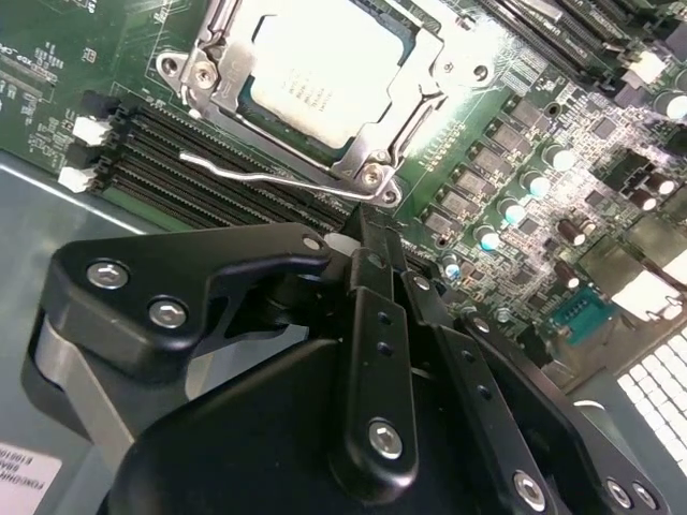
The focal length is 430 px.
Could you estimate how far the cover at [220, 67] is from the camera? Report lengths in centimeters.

~14.2cm

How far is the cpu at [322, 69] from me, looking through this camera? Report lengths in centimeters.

~14.1cm

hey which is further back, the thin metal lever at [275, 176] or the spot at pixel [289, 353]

The thin metal lever at [275, 176]

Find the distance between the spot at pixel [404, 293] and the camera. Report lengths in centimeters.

~11.8cm

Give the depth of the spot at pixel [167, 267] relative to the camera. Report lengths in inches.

~3.1in

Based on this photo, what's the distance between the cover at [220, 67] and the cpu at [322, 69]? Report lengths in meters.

~0.034m

